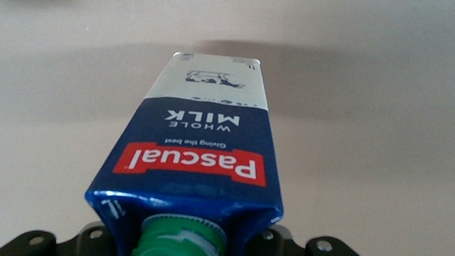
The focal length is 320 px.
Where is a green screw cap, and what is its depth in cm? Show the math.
Pixel: (178, 255)
Edges: (132, 253), (224, 253)
Apparent span = 224 - 132 = 92 px
Physical span ≈ 3.2 cm
Depth = focal length * physical span / apparent span = 320 * 3.2 / 92 = 11.1 cm
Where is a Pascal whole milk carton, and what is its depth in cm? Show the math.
Pixel: (183, 190)
Edges: (88, 189), (275, 161)
Apparent span = sqrt((275 - 88)^2 + (189 - 161)^2) = 189 px
Physical span ≈ 7.2 cm
Depth = focal length * physical span / apparent span = 320 * 7.2 / 189 = 12.2 cm
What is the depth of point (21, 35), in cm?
35.5
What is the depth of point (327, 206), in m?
0.424
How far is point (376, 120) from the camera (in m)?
0.373
